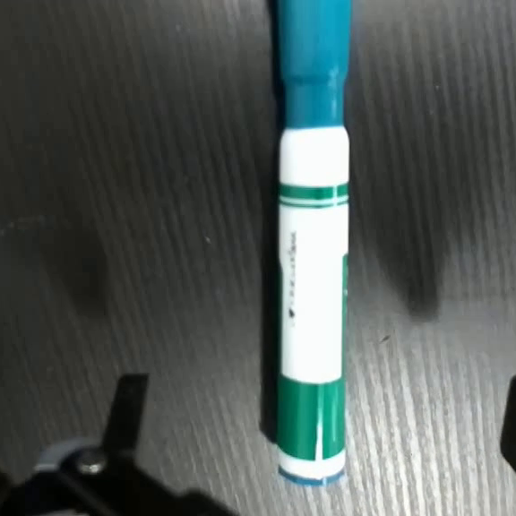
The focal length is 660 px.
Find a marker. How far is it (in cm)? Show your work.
Pixel: (322, 386)
Opposite edges: (280, 242), (347, 242)
Size in pixels = 347 − 280 = 67 px
Real size ≈ 1.7 cm
Distance from the camera = focal length × real size ÷ size in pixels = 660 × 1.7 ÷ 67 = 16.7 cm
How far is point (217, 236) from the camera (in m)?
0.181
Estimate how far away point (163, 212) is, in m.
0.179
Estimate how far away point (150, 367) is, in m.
0.194
